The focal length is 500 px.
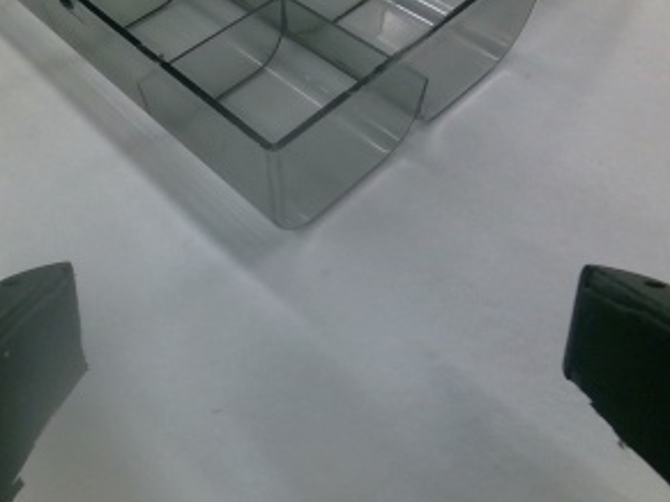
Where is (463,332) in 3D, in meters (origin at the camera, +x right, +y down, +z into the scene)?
(0.034, 0.022, 0.139)

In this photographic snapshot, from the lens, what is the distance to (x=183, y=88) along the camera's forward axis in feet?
0.394

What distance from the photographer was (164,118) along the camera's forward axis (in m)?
0.152

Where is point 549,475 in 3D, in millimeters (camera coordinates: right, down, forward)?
(49, 52, 122)

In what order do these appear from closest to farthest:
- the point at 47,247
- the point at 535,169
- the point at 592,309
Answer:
1. the point at 592,309
2. the point at 47,247
3. the point at 535,169

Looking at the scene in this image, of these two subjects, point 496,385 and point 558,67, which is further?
point 558,67

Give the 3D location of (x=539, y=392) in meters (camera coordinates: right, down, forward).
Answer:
(0.051, 0.036, 0.132)

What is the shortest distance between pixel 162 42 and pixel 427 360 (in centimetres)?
15.6

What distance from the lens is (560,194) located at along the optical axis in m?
0.163

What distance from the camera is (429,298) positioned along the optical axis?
14.3 cm

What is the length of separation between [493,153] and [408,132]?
1.11 inches

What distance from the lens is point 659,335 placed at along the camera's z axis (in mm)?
71

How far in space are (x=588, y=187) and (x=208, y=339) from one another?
125 mm

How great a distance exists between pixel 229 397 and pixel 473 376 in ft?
0.206

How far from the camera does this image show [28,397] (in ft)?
0.228

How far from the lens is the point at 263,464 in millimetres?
120

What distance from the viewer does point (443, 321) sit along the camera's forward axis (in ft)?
0.460

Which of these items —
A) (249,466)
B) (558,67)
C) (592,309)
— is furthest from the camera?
(558,67)

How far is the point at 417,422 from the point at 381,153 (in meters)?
0.085

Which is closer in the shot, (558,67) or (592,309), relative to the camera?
(592,309)

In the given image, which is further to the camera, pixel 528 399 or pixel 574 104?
pixel 574 104

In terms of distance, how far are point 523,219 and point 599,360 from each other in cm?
8.2

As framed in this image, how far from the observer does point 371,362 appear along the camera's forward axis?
0.437 ft
